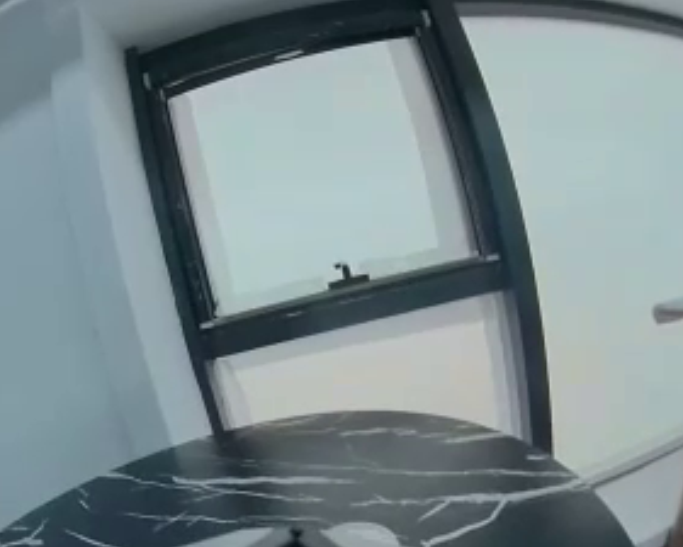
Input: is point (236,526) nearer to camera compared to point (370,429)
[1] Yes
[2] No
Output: 1
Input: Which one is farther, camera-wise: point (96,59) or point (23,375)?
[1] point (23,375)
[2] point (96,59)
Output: 2
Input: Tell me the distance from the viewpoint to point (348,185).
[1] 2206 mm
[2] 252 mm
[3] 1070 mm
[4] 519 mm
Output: 3
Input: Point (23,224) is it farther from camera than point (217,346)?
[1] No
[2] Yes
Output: 1
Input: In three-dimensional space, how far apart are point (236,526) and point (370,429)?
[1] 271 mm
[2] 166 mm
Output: 1
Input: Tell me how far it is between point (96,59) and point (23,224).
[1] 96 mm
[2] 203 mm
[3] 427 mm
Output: 3
